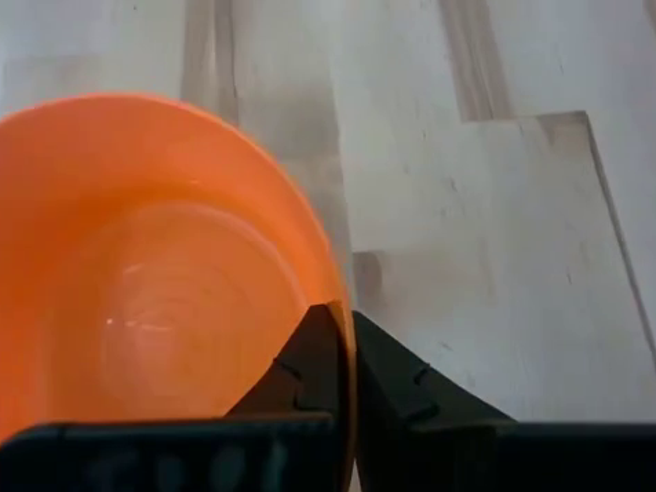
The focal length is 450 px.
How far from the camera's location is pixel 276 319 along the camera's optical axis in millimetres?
132

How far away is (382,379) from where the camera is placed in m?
0.071

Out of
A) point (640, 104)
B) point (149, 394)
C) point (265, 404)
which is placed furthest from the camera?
point (640, 104)

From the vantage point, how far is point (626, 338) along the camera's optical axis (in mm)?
133

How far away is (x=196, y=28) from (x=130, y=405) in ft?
0.444

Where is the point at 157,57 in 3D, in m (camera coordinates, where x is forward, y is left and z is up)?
(0.163, 0.063, 0.070)

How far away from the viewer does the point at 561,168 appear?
148mm

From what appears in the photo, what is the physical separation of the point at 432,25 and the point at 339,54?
3.5 centimetres

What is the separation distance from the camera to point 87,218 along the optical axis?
132 millimetres

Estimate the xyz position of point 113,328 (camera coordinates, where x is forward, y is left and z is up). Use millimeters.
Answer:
(134, 67, -26)

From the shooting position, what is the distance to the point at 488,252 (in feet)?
0.462

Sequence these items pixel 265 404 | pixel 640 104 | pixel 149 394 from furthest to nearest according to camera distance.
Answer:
pixel 640 104, pixel 149 394, pixel 265 404

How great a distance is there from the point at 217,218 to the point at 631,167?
5.24 inches

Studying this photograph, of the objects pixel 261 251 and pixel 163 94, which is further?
pixel 163 94

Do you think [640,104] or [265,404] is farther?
[640,104]

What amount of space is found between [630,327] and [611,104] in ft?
0.244

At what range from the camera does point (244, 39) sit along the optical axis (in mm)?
164

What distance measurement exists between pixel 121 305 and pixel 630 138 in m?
0.172

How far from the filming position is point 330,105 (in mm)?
156

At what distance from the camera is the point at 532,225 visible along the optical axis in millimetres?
143

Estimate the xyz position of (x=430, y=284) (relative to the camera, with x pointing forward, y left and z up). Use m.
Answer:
(0.138, -0.031, -0.012)

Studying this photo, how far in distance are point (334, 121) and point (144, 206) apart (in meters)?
0.069
